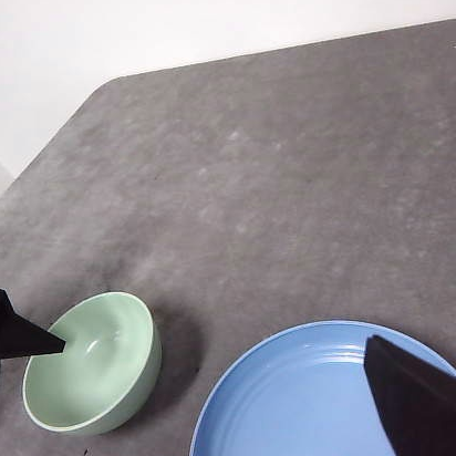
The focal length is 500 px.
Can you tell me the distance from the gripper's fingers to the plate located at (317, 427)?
0.287 metres
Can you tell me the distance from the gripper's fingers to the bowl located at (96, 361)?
0.411 metres
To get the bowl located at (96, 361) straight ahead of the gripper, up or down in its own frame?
down
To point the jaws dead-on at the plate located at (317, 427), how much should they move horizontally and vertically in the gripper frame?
right by 0.099 metres; down by 0.195 metres
